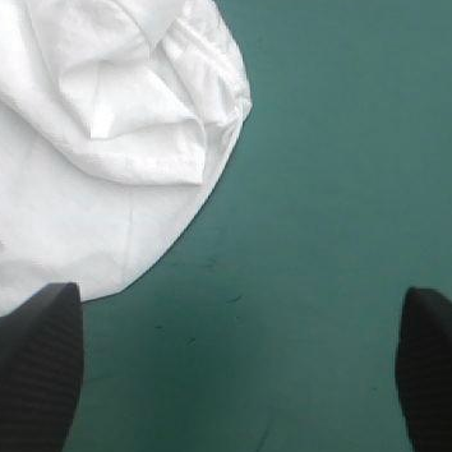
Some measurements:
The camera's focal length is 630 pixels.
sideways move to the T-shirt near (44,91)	left 4.2 inches
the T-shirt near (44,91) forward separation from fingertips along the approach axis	9.2 inches
